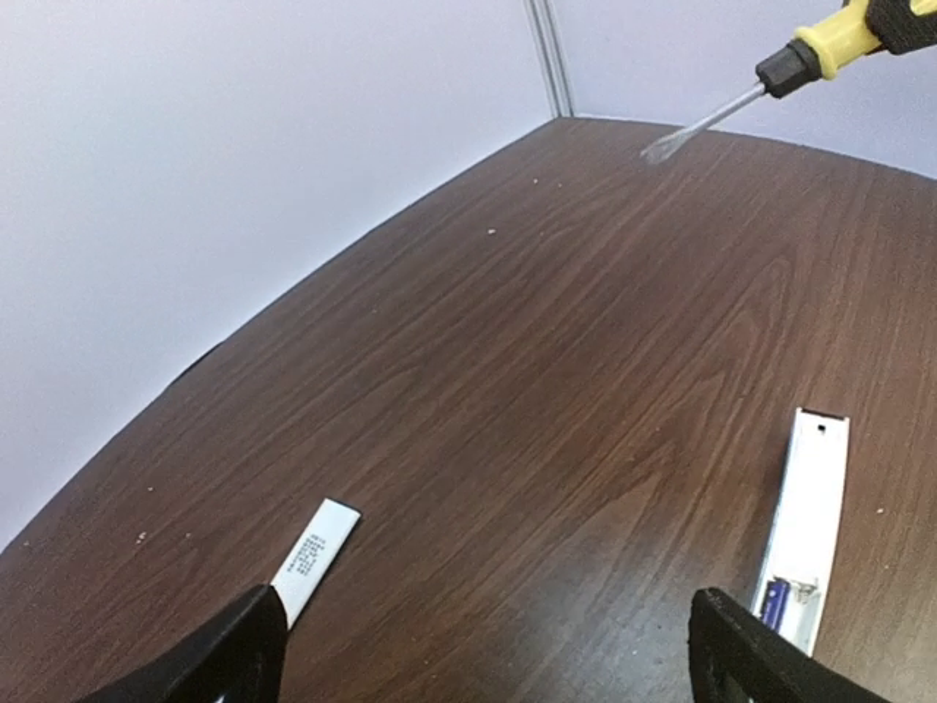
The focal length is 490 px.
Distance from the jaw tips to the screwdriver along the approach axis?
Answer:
about 0.066m
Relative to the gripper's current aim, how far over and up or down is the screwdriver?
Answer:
0.112m right / 0.138m up
